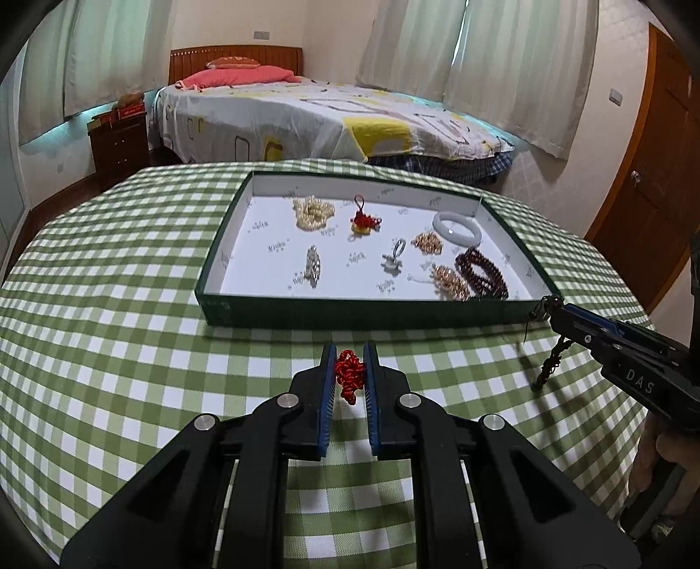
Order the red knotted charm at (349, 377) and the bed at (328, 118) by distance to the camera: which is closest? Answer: The red knotted charm.
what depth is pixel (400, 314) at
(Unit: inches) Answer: 7.4 in.
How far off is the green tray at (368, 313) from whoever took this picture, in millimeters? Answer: 181 mm.
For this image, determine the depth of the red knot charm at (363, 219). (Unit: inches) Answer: 11.0 in.
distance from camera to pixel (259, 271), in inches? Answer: 8.7 in.
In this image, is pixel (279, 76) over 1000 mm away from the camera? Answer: Yep.
